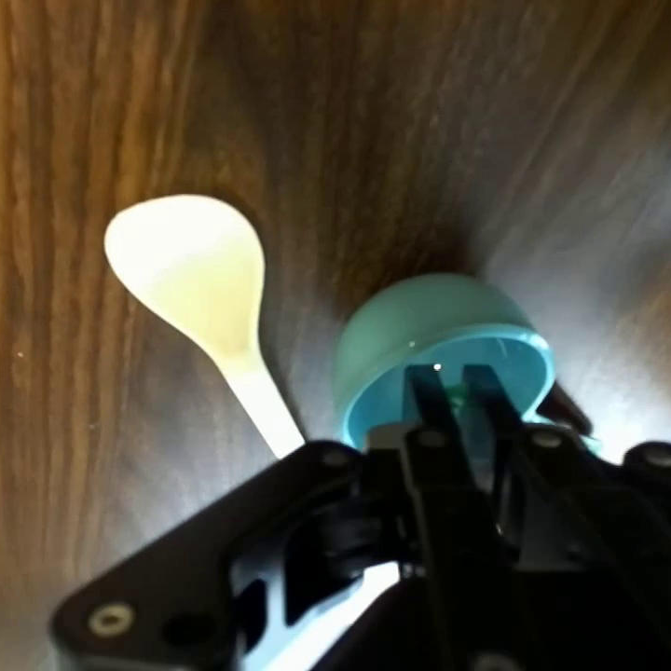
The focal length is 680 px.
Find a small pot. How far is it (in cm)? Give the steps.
Location: (416, 311)
Opposite edges: (334, 371), (540, 335)
Size in the image = √((540 - 334)² + (371 - 335)²) = 209 px
Real size ≈ 5.3 cm
Depth = focal length × real size / size in the image = 680 × 5.3 / 209 = 17.2 cm
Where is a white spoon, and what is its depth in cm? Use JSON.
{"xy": [198, 269], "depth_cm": 17.7}
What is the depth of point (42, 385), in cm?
21.1
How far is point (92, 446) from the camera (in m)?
0.235
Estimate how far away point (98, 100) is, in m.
0.151
